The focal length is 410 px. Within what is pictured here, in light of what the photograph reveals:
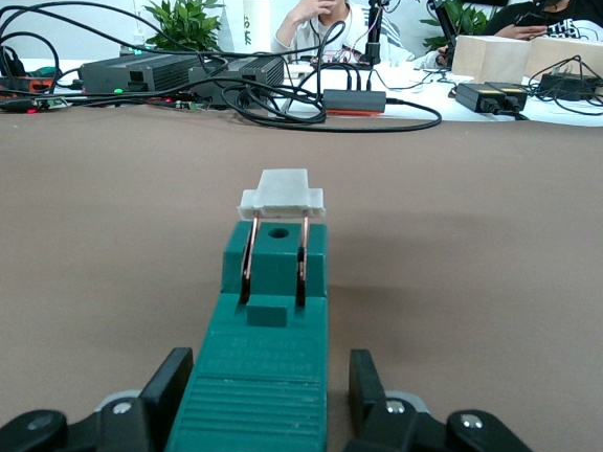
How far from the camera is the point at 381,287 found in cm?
22.0

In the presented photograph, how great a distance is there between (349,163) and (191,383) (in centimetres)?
30.6

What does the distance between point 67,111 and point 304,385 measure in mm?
608

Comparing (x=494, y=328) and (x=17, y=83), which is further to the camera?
(x=17, y=83)

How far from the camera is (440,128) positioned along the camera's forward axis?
522 mm

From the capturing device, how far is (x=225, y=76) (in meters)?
0.60

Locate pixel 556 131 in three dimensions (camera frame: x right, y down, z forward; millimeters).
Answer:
(329, -122, 519)

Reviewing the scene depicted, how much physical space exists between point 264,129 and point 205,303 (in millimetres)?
338

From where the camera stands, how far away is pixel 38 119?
0.54m

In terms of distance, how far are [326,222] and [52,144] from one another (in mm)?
337

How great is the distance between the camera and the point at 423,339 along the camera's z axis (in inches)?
7.27

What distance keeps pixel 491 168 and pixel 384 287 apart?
0.783 ft

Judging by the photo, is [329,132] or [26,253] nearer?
[26,253]

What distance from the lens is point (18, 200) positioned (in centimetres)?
31.5

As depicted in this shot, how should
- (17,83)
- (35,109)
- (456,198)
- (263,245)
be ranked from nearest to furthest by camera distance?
1. (263,245)
2. (456,198)
3. (35,109)
4. (17,83)

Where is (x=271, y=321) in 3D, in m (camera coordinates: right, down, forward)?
(-0.011, 0.034, 0.145)

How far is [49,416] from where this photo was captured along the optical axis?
10.6 cm

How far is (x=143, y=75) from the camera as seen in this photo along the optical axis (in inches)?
24.99

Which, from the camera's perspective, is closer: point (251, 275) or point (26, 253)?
point (251, 275)

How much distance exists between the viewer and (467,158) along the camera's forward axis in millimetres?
417

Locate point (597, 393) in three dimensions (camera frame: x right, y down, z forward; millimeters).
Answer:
(118, 67, 158)

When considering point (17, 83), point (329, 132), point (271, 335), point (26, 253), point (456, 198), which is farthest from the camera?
point (17, 83)

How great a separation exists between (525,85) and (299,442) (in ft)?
3.18
